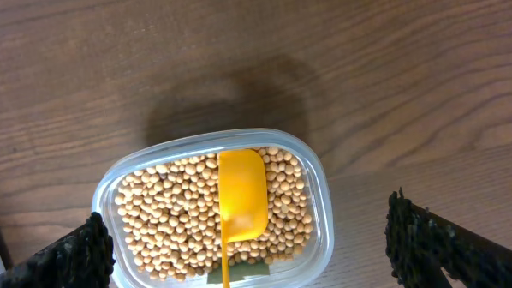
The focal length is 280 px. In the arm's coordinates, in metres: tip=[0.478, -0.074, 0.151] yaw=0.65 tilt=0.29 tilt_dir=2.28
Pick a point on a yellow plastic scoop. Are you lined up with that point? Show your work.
Yellow plastic scoop: at (241, 184)
Where the gripper would land: (241, 165)
Error right in the picture ≈ 0.000 m
Error up in the picture ≈ -0.011 m
Picture right, in the arm's axes = (cos(yaw), sin(yaw)) = (cos(0.65), sin(0.65)) = (0.796, 0.605)
Picture up, in the arm's axes = (-sin(yaw), cos(yaw)) = (-0.605, 0.796)
Move = error right * picture right + error up * picture up = 0.000 * (0.796, 0.605) + (-0.011) * (-0.605, 0.796) = (0.007, -0.009) m
New position = tip + move = (0.478, -0.074) + (0.007, -0.009) = (0.485, -0.083) m
Distance to move = sqrt(0.007^2 + (-0.009)^2) = 0.011 m
Lined up (within 0.02 m)? 0.011 < 0.02, so yes
